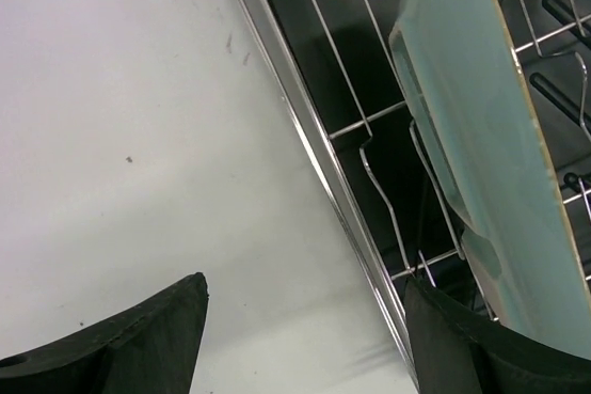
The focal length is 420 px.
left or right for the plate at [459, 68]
right
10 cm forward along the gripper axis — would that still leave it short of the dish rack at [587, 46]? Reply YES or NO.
YES
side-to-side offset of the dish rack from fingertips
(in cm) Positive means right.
20
